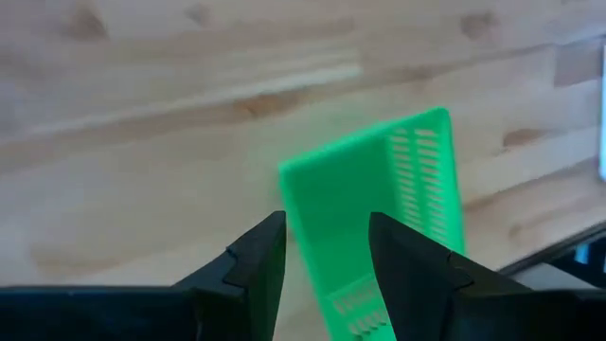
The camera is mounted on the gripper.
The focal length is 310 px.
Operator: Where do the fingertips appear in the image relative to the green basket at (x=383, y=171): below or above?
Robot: Below.
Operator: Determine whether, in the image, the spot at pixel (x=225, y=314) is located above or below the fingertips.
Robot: Below.
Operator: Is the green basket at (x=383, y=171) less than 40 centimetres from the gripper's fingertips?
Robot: Yes.
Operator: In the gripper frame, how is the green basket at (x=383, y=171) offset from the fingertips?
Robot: 5.4 centimetres to the right, 3.0 centimetres down and 14.1 centimetres forward.
